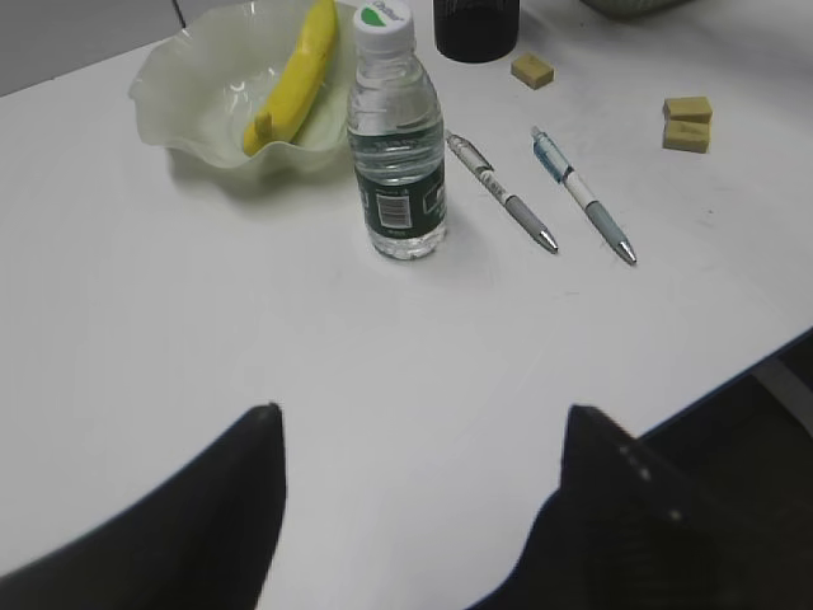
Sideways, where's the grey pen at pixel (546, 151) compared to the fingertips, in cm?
10.3 right

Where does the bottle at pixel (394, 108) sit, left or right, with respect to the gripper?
left

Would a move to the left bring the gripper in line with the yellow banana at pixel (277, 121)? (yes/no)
yes

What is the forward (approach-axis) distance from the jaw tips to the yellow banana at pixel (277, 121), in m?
0.396

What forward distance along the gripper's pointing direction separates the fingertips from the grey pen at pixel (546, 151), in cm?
38.6

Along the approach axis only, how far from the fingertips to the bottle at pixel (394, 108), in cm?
25.7

